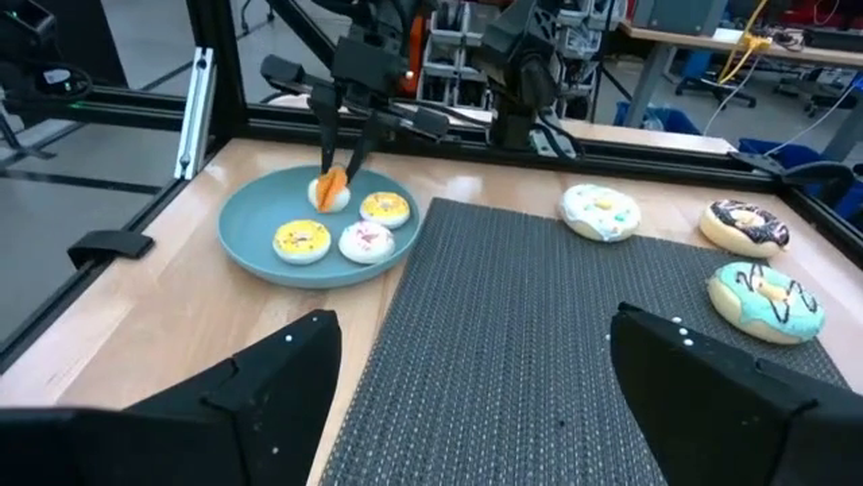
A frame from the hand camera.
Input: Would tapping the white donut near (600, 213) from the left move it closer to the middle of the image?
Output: No
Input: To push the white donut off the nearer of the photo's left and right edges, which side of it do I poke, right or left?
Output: Left
